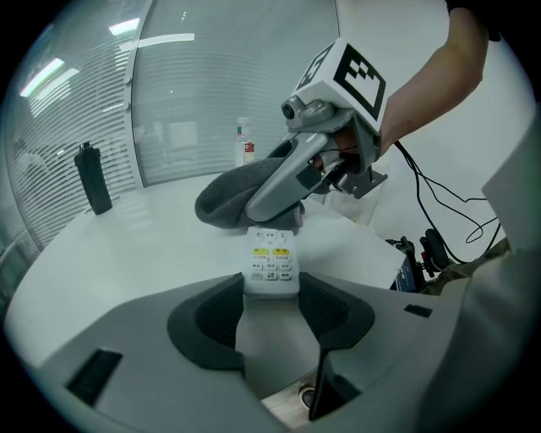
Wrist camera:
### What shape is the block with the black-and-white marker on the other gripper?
A cube

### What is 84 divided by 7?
It is 12

### When you look at this photo, can you tell me which of the two, pixel (x=346, y=311) or pixel (x=308, y=287), is positioned farther away from the camera that took it?
Pixel (x=308, y=287)

### Tell me how far it is between pixel (x=308, y=287) and the dark grey cloth seen at (x=222, y=199).
Approx. 0.108 m

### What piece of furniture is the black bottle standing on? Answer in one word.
Table

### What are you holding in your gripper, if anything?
I am holding a white remote control between my gripper's fingers.

